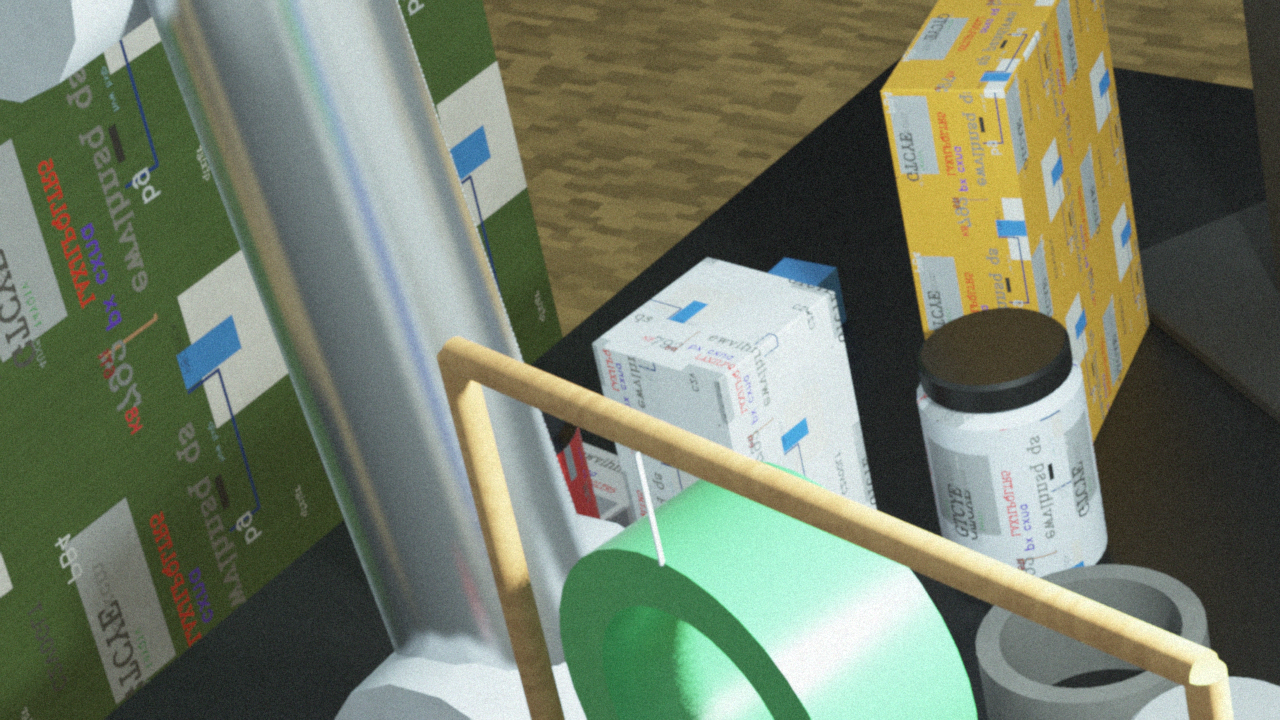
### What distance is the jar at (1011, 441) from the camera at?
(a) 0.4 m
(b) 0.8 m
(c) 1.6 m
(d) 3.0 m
c

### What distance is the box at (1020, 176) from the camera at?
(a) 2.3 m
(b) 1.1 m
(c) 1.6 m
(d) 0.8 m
c

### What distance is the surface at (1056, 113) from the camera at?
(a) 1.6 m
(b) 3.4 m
a

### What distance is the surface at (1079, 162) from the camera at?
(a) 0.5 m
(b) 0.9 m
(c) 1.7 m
c

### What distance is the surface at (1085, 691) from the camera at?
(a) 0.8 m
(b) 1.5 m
b

